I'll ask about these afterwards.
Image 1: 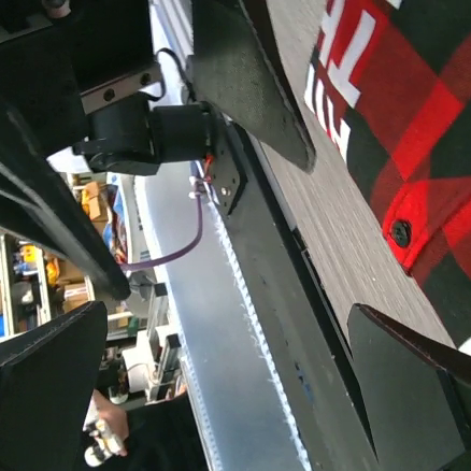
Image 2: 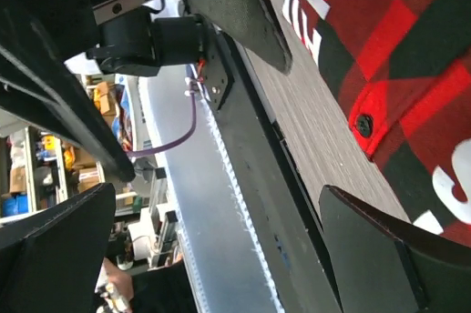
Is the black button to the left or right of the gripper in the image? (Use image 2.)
right
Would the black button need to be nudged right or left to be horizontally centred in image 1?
left
